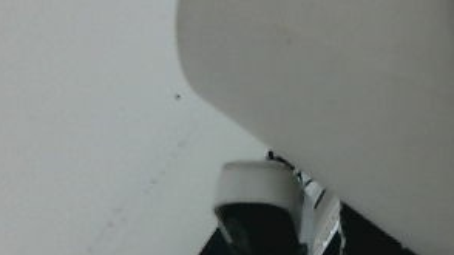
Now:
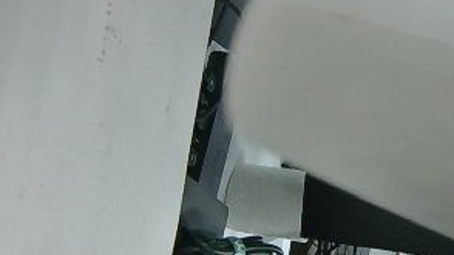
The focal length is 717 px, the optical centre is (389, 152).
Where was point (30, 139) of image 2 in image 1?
out of view
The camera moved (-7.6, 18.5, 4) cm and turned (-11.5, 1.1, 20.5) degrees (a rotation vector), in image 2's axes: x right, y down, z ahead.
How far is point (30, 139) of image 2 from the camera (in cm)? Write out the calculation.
Match in image 1: out of view, so can't triangulate
Depth: about 31.6 cm
